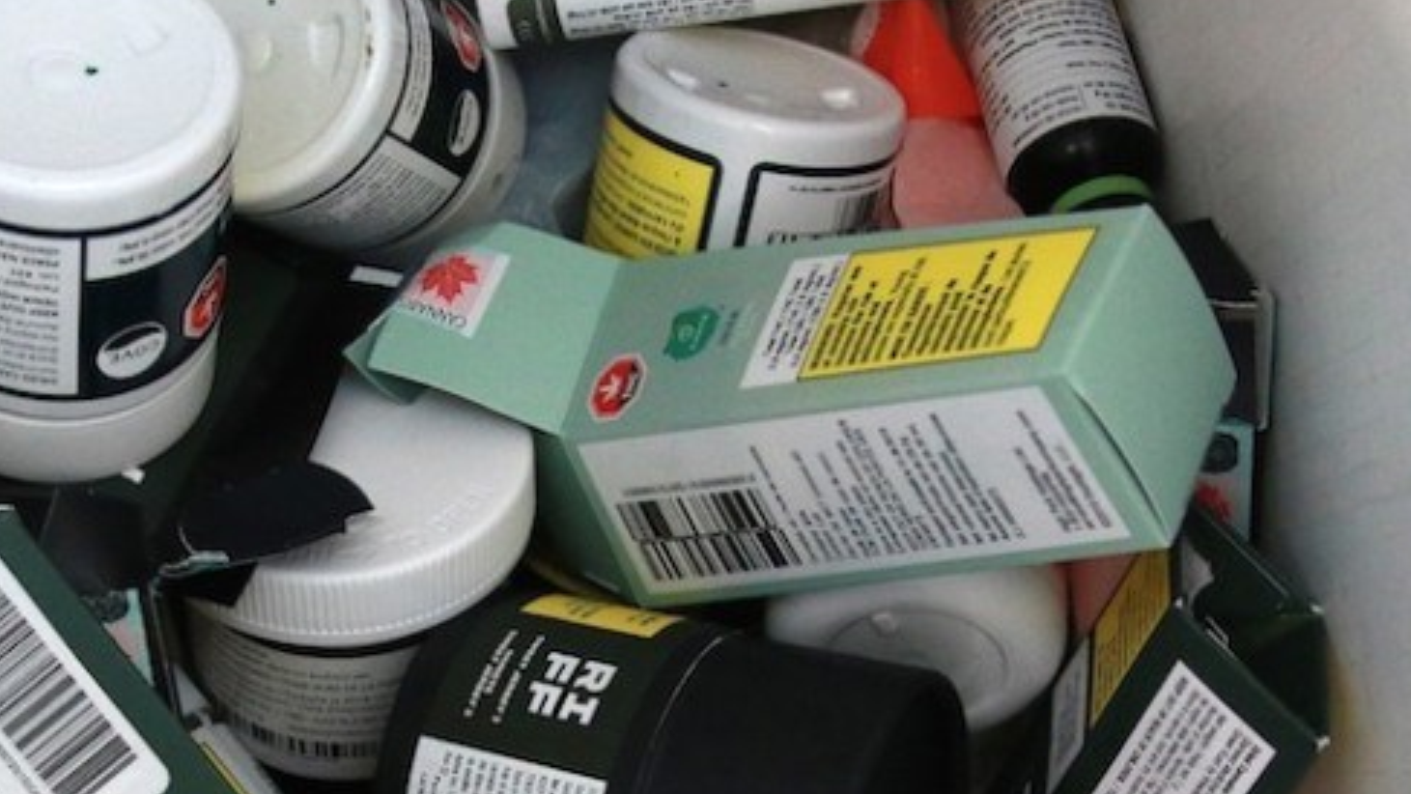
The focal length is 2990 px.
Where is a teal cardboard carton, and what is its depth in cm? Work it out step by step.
Location: (827, 392)
Endpoints: (357, 357), (1218, 401)
Size in pixels = sqrt((1218 - 357)**2 + (401 - 357)**2) = 862 px
Actual size ~ 12.4 cm
Depth = focal length * actual size / size in pixels = 2990 * 12.4 / 862 = 43.0 cm
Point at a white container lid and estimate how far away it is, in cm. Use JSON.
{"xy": [59, 82], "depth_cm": 40.5}
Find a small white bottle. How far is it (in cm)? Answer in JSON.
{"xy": [56, 207], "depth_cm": 39.2}
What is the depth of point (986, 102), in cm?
50.6
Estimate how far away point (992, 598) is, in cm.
45.5
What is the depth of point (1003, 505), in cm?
42.2
